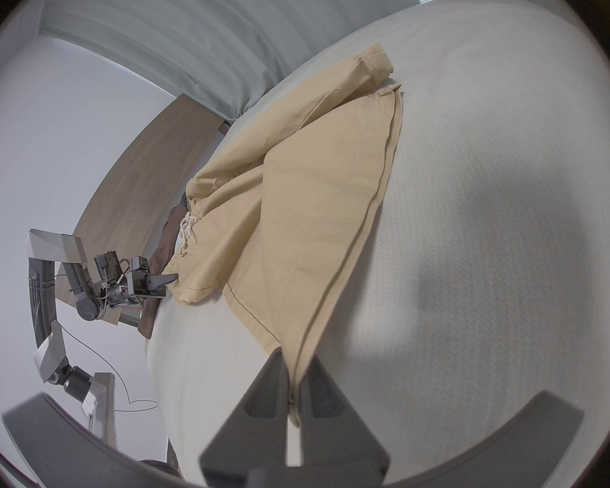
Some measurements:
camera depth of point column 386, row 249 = 110 millimeters
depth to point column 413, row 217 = 106 millimeters
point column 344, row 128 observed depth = 176 millimeters
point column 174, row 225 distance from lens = 454 millimeters
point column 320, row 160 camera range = 174 millimeters
